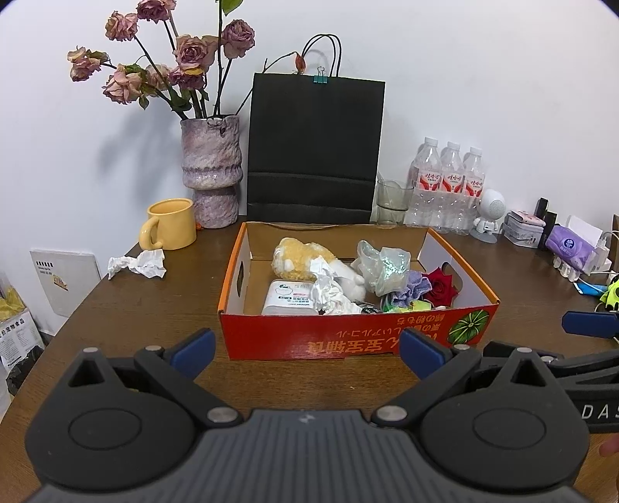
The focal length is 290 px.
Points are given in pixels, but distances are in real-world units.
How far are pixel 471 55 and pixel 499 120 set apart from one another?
18.2cm

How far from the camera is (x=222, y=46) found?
1.255 feet

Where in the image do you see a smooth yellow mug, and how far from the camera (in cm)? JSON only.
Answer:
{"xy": [170, 224], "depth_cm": 49.1}

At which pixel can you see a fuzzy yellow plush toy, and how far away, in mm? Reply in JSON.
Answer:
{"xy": [298, 257], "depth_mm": 361}

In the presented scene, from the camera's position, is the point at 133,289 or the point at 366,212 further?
the point at 366,212

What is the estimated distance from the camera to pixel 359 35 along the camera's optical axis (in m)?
0.49

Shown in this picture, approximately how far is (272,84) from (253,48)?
15.3 centimetres

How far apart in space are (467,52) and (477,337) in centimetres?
64.2

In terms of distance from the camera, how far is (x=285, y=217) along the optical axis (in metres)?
0.58

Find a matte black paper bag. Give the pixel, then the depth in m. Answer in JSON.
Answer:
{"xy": [315, 151], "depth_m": 0.526}

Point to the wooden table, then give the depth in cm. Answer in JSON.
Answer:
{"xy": [154, 310], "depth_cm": 36.3}

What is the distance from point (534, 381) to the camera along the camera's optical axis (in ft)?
0.22

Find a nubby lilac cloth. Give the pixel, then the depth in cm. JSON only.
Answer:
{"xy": [412, 288], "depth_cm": 36.1}

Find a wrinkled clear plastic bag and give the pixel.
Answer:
(383, 265)

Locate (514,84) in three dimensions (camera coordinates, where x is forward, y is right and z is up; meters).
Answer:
(0.501, 0.539, 0.457)

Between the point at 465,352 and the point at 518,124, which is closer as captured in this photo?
the point at 465,352

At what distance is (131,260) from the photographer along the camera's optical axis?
43.6 cm

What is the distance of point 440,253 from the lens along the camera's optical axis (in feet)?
1.47

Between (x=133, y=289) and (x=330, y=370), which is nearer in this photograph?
(x=330, y=370)

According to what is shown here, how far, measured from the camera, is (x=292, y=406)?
0.26 metres

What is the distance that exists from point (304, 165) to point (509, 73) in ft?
1.99

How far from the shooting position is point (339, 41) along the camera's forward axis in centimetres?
49.9

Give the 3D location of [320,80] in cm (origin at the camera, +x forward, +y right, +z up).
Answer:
(47.0, 2.3, 33.7)
